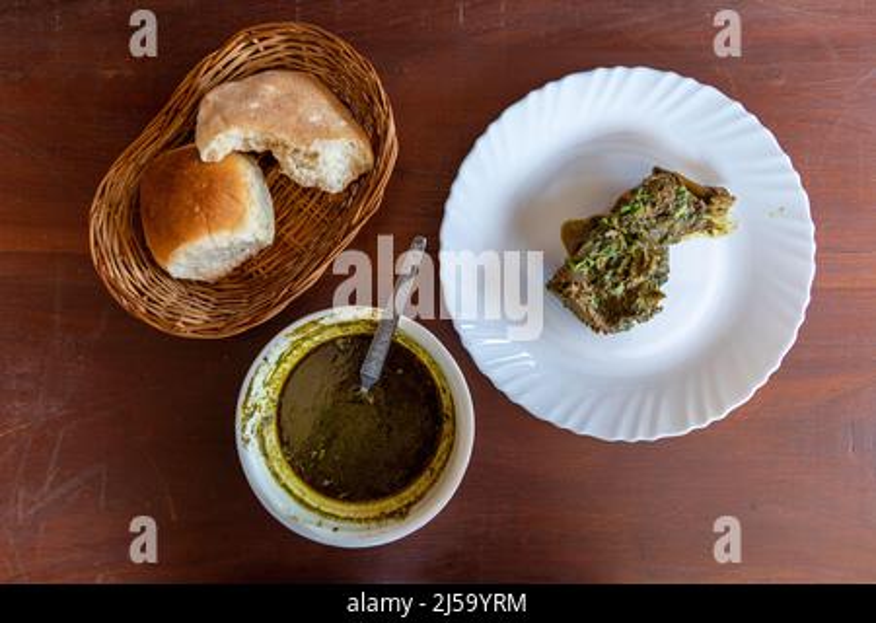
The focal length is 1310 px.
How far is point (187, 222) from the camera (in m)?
0.869
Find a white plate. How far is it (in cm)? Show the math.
Pixel: (703, 283)
Endpoints: (559, 80), (707, 423)
Size in pixels = sqrt((707 - 559)^2 + (423 - 80)^2) = 374 px
Actual size ≈ 25.7 cm
Depth = focal length * actual size / size in pixels = 1310 * 25.7 / 374 = 90.0 cm
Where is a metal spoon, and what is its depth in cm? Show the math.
Pixel: (392, 316)
Endpoints: (363, 392), (423, 236)
Size in pixels = sqrt((423 - 363)^2 + (392 - 236)^2) = 167 px
Actual size ≈ 11.0 cm
Depth = focal length * actual size / size in pixels = 1310 * 11.0 / 167 = 86.3 cm
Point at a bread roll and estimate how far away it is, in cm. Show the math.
Pixel: (285, 127)
Endpoints: (201, 102), (372, 154)
Size in pixels = sqrt((372 - 201)^2 + (154 - 102)^2) = 179 px
Actual size ≈ 12.0 cm
Depth = focal length * actual size / size in pixels = 1310 * 12.0 / 179 = 87.8 cm
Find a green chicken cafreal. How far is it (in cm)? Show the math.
Pixel: (635, 250)
Endpoints: (569, 308), (719, 187)
Size in pixels = sqrt((719 - 569)^2 + (308 - 187)^2) = 193 px
Actual size ≈ 13.0 cm
Depth = focal length * actual size / size in pixels = 1310 * 13.0 / 193 = 88.2 cm
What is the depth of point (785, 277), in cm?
89.8
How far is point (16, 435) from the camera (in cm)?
92.3
